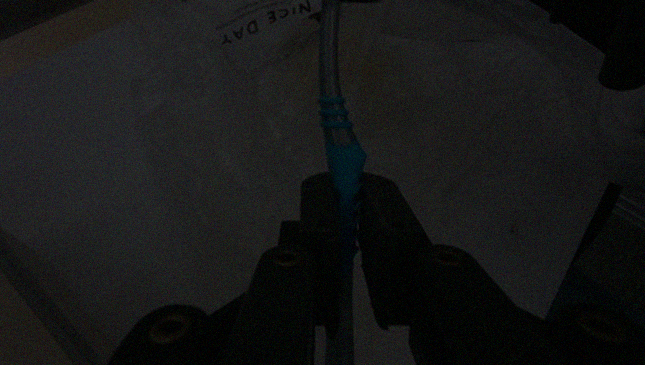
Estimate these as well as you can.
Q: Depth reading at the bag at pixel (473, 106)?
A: The bag at pixel (473, 106) sits about 35.2 cm away.
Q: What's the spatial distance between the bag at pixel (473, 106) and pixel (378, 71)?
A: That's roughly 10.3 cm.
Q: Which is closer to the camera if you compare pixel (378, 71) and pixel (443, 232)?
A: Pixel (443, 232) is the nearer one.
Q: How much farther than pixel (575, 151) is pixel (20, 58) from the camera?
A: Pixel (20, 58) is 5.3 cm farther back.
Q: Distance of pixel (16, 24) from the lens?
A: Maybe 147.0 cm.
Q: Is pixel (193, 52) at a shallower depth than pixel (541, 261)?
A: no
